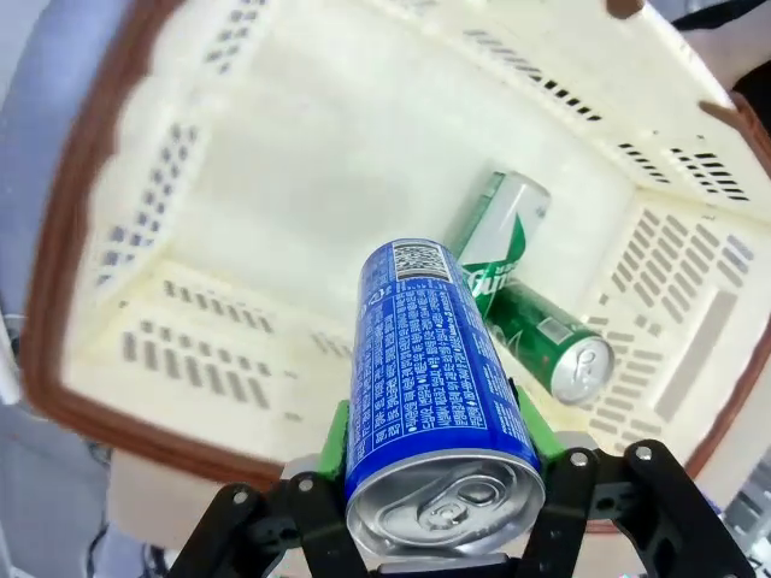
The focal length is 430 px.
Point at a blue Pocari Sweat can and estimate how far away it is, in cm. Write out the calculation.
Position in the image: (429, 361)
Edge pixels: (349, 399), (516, 399)
Span in the image = 516 − 349 = 167 px
Real span ≈ 4.7 cm
Depth = focal length × real span ÷ span in the image = 430 × 4.7 ÷ 167 = 12.1 cm
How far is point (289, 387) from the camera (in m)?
0.221
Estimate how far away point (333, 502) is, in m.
0.093
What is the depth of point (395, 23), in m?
0.277
